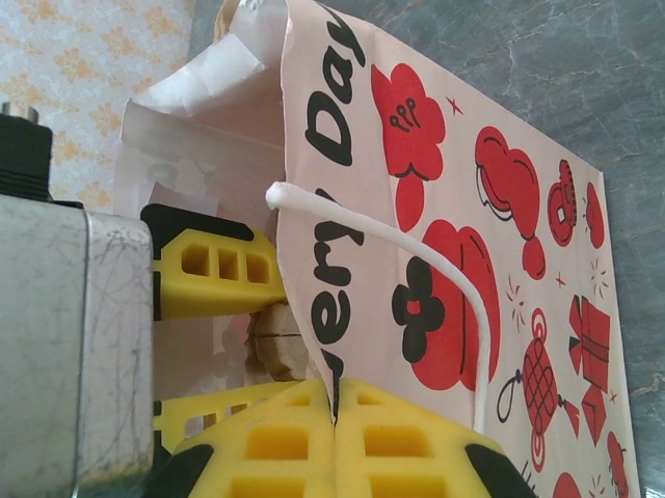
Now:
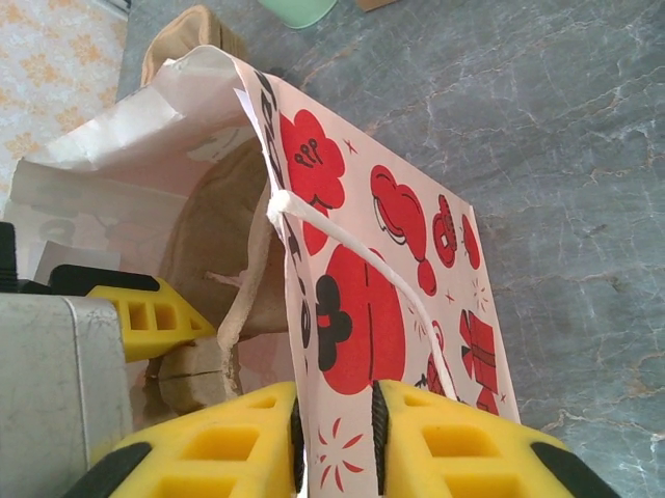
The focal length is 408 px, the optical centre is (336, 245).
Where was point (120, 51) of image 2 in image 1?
[188, 21]
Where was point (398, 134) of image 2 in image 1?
[476, 84]
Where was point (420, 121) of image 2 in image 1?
[501, 69]
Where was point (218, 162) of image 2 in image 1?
hidden
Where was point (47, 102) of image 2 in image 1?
[124, 73]
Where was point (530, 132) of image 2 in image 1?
[632, 71]
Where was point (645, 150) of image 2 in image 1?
out of view
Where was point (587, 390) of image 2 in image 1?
out of view
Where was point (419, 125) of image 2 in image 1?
[499, 73]
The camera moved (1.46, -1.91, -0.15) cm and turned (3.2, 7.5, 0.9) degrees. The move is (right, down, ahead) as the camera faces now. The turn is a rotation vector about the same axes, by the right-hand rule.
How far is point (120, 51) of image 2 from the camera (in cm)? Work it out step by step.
Same point in image 1: (188, 21)
Lens distortion: small
Without the rotation = (188, 21) rotated by (-3.2, -7.5, -0.9) degrees = (126, 41)
Parallax in y = 41 − 51 = -10 px
Pixels from centre = 41 − 245 = -204 px
Depth = (focal length × move down − pixels from centre × move ahead) / parallax = (408 × (-1.91) − (-204) × (-0.15)) / (-10) = (-779.28 − 30.6) / (-10) = -809.88 / (-10) = 81.0 cm
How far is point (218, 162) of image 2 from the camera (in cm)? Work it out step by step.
Same point in image 1: hidden, so can't triangulate
Depth by eye ≈ 19.9 cm
